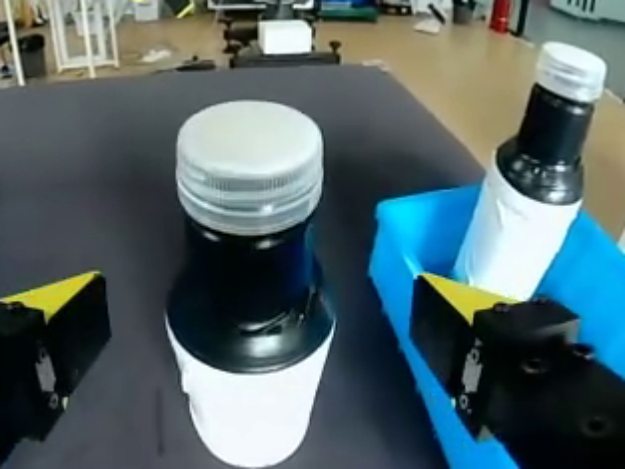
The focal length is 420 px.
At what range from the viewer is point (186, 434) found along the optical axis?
22.7cm

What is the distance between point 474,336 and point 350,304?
0.755ft

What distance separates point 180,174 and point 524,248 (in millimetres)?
199

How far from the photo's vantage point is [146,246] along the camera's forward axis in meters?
0.338

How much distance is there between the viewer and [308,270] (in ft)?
0.435

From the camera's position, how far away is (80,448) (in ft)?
0.671

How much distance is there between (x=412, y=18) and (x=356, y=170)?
401.1cm

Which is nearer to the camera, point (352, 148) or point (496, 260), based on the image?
point (496, 260)

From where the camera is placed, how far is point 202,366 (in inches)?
5.38

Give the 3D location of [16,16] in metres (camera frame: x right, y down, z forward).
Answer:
(-2.922, -1.977, 2.986)

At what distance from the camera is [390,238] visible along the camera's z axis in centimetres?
27.9

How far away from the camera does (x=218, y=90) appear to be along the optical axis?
0.562 meters

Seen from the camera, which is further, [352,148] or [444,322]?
[352,148]

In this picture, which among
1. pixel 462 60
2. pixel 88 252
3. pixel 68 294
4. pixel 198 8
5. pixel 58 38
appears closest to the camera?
pixel 68 294

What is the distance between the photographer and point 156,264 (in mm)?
326

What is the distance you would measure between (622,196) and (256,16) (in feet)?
10.045

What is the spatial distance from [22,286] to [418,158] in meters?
0.420

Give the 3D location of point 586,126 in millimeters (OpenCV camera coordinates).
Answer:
(146, -47, 185)

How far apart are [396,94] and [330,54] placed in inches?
76.17

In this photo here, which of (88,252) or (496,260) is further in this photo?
(88,252)

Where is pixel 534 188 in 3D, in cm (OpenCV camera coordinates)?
(11.9, -1.9, 20.5)

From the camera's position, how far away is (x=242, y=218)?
0.341 ft

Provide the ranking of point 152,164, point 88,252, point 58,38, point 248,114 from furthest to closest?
point 58,38
point 152,164
point 88,252
point 248,114
